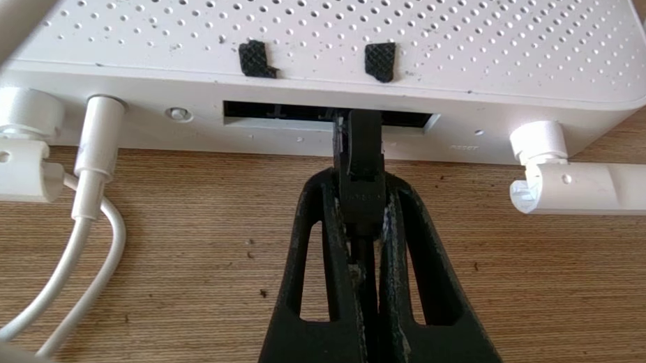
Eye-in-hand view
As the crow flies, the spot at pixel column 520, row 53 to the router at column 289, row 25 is 58 millimetres.
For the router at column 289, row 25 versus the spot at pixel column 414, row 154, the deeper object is the spot at pixel column 414, row 154.
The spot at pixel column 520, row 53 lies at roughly 117 millimetres from the camera.
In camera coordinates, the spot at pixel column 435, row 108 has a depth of 113 millimetres.
